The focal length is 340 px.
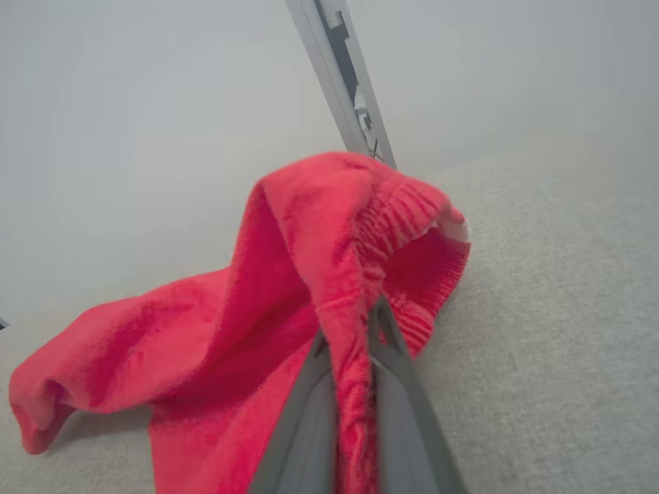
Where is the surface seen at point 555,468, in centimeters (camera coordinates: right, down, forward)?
(6.8, 6.7, 9.6)

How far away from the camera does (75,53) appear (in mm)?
494

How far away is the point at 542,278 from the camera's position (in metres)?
0.152

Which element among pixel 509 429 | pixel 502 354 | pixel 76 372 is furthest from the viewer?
pixel 76 372

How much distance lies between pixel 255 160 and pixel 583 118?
52.6 centimetres

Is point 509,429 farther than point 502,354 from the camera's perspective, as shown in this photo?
No

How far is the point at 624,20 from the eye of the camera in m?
0.410

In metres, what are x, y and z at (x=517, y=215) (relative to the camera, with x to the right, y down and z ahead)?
(0.112, -0.019, 0.196)

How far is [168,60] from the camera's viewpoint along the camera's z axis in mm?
495

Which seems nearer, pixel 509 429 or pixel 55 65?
pixel 509 429

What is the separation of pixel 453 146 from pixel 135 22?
1.620 feet

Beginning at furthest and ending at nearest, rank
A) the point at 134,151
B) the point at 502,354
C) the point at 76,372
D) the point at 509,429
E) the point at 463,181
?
the point at 134,151
the point at 463,181
the point at 76,372
the point at 502,354
the point at 509,429

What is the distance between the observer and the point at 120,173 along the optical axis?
1.975ft

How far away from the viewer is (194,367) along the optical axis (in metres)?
0.158

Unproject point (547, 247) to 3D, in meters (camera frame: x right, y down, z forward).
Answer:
(0.111, 0.000, 0.165)

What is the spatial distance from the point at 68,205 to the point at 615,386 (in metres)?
0.795

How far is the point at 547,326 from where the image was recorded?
132 millimetres

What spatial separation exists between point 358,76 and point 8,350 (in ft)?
1.803

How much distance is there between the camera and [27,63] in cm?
50.3

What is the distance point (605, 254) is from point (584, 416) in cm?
8.2

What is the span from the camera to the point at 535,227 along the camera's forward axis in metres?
0.181

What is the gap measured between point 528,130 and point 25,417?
2.111 feet

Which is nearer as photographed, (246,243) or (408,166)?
(246,243)
